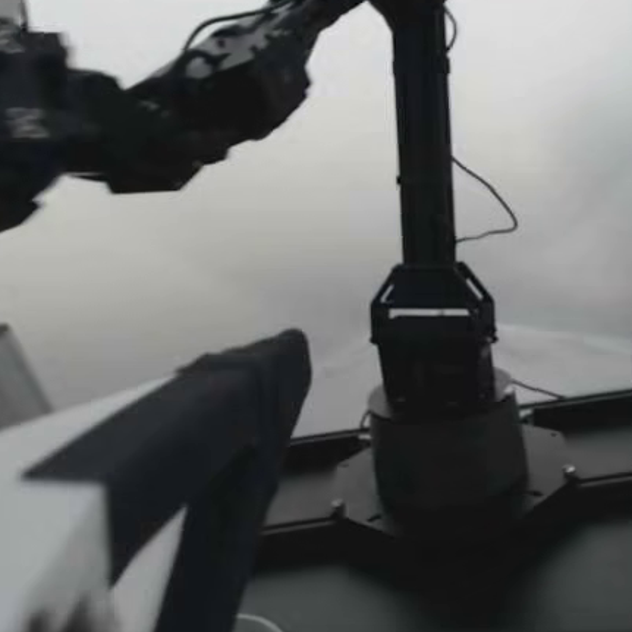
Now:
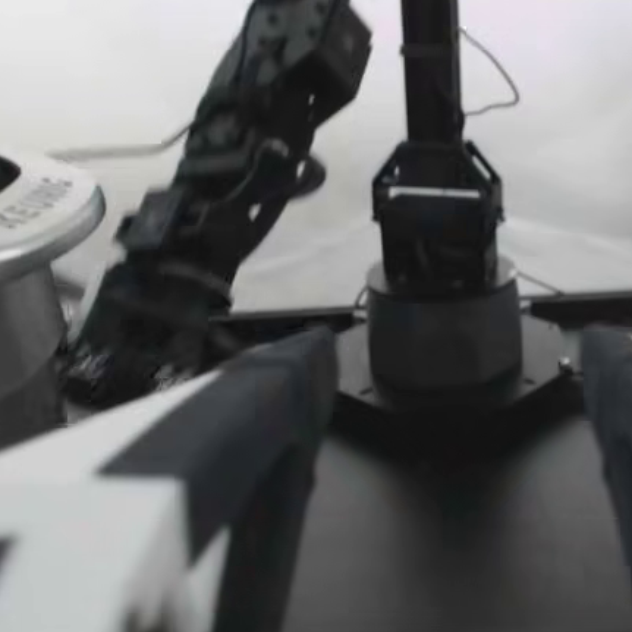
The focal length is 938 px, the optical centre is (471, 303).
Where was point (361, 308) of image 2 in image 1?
[366, 431]
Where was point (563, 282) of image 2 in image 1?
[563, 387]
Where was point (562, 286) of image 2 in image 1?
[562, 391]
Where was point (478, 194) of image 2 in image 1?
[471, 313]
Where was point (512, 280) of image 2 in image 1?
[509, 395]
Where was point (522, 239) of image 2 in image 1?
[520, 347]
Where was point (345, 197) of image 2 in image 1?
[346, 318]
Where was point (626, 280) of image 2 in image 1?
[625, 378]
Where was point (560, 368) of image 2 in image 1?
[566, 477]
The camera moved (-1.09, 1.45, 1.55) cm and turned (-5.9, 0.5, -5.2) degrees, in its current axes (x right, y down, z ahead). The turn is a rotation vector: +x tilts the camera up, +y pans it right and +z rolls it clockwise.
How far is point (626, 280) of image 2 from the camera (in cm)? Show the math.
In image 1: (625, 378)
Lens distortion: small
With the camera's turn undone = (625, 378) rotated by (5.9, -0.5, 5.2) degrees = (613, 295)
Shift in y = 295 − 280 = 15 px
Pixels from centre = 295 − 303 = -8 px
Depth = (focal length × move down − pixels from centre × move ahead) ÷ shift = (938 × 1.45 − (-8) × 1.55) ÷ 15 = (1360.1 − (-12.4)) ÷ 15 = 1372.5 ÷ 15 = 91.5 cm
